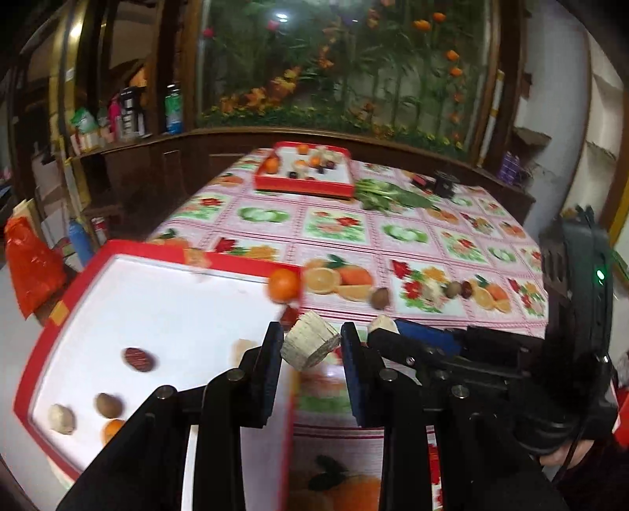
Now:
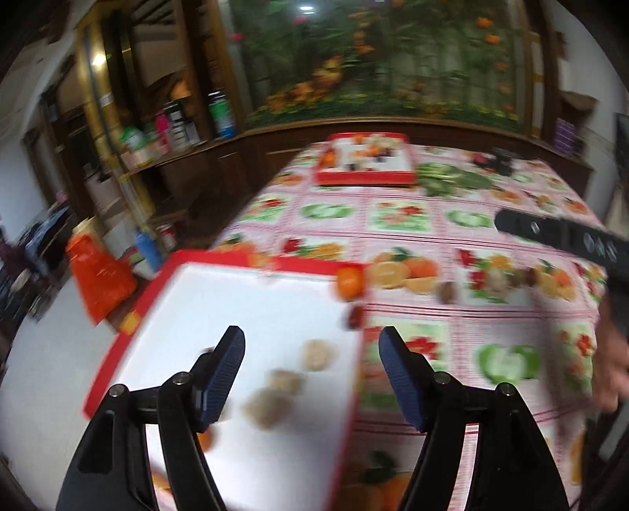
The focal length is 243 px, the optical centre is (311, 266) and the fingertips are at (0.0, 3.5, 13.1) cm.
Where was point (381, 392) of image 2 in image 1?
[316, 395]
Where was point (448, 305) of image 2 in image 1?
[381, 312]
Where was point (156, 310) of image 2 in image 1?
[84, 303]
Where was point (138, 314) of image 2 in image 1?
[67, 304]
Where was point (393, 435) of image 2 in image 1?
[334, 439]
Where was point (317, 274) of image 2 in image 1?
[250, 274]
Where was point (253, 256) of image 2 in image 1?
[186, 252]
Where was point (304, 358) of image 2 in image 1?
[235, 357]
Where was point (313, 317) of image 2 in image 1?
[243, 317]
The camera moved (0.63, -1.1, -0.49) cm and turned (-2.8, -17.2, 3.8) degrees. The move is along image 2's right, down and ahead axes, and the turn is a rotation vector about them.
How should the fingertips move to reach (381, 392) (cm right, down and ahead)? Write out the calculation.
Match in image 1: (316, 395)
Lens distortion: too large to triangulate
Estimated depth ≈ 17.9 cm
Right of the camera ≈ 5.9 cm
Down from the camera ≈ 10.6 cm
From the fingertips = (right, down, depth) - fingertips = (5.9, 10.6, 17.9) - (0.0, 3.5, 13.1) = (5.9, 7.1, 4.8) cm
Would closing now pinch that exact spot? no
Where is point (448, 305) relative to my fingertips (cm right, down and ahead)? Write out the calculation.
Match in image 1: (381, 312)
Lens distortion: too large to triangulate
Estimated depth ≈ 23.0 cm
Right of the camera ≈ 14.8 cm
Down from the camera ≈ 4.2 cm
From the fingertips = (right, down, depth) - fingertips = (14.8, 4.2, 23.0) - (0.0, 3.5, 13.1) = (14.8, 0.7, 9.9) cm
Would closing now pinch that exact spot? no
